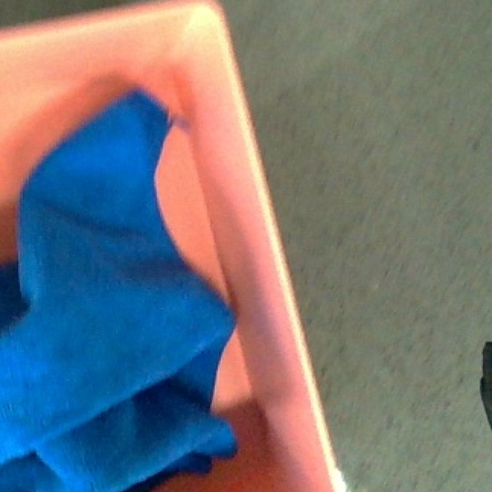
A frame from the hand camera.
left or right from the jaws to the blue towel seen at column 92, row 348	left
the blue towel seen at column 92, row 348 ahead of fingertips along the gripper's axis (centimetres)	14.8
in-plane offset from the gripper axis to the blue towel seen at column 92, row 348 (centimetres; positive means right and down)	[-4.7, 13.4]
